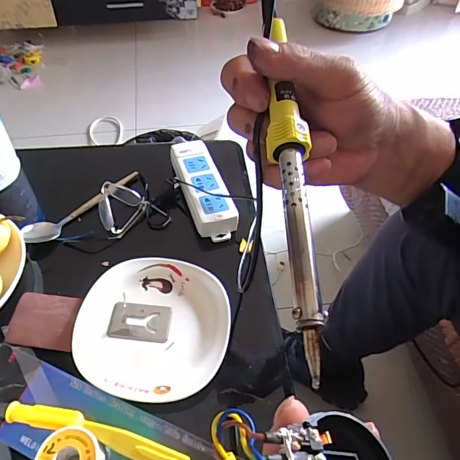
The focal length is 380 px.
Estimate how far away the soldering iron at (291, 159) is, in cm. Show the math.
Edges: (282, 20), (311, 385)
Real size across the view ≈ 20.0 cm
Size in the image = sqrt((311 - 282)^2 + (385 - 20)^2) = 366 px
Distance from the camera = focal length * real size / size in the image = 380 * 20.0 / 366 = 20.8 cm
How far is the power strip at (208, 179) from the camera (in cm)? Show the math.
Edges: (185, 141), (224, 240)
Real size across the view ≈ 15.9 cm
Size in the image = sqrt((224 - 185)^2 + (240 - 141)^2) = 106 px
Distance from the camera = focal length * real size / size in the image = 380 * 15.9 / 106 = 57.0 cm
